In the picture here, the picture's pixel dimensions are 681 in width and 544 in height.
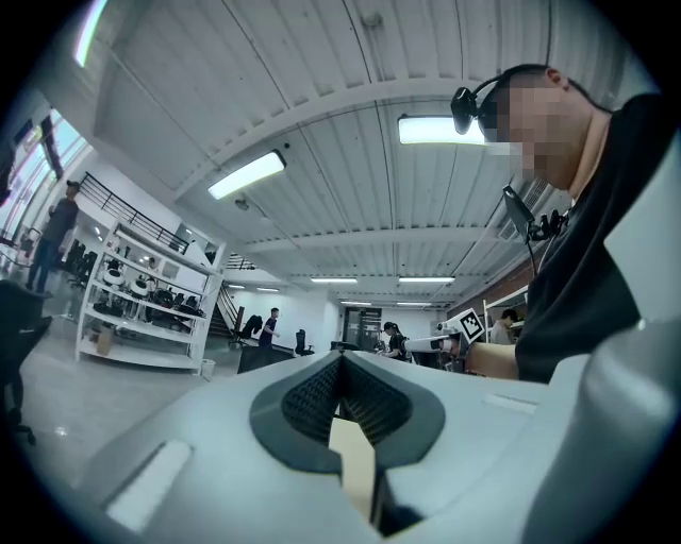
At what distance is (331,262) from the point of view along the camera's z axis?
13.416 ft

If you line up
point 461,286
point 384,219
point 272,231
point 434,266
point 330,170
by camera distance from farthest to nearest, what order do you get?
point 461,286, point 434,266, point 272,231, point 384,219, point 330,170

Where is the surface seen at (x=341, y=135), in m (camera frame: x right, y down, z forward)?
(0.019, -1.301, 1.264)

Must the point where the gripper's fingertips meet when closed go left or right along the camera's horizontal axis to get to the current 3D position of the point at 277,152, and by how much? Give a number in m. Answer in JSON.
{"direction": "left", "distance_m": 0.546}

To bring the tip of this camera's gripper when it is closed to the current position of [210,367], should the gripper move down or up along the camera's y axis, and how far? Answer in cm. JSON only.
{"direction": "down", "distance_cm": 168.7}

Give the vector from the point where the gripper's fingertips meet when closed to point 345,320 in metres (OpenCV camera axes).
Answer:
(0.205, 1.652, 5.208)

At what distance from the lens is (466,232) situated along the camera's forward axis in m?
2.074

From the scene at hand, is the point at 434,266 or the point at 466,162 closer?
the point at 466,162

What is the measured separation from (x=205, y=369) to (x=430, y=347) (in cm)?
349.2

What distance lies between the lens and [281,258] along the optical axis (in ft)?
13.582

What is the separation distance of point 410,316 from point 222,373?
5.372m

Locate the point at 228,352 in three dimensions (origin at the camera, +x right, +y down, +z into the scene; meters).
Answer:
(-3.081, 2.280, 3.646)

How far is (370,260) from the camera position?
3676 millimetres

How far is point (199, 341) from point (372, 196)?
390.4 cm

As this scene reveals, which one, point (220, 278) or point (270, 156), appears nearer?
point (270, 156)

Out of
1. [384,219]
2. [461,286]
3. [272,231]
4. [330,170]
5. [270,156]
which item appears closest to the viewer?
[270,156]

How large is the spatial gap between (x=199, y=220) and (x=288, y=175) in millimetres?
2308

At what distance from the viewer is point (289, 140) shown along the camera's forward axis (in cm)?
133.6

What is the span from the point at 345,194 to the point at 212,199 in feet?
7.502

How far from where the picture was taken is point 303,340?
15.734 feet

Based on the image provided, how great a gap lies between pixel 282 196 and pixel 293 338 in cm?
435.2

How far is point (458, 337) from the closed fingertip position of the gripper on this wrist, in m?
0.329

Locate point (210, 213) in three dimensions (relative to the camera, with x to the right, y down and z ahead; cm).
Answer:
(-253.9, -114.1, 255.2)

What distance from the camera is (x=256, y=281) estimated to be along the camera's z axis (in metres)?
5.160

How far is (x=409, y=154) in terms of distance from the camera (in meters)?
1.331

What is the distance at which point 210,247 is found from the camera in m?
6.031

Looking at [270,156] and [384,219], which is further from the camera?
[384,219]
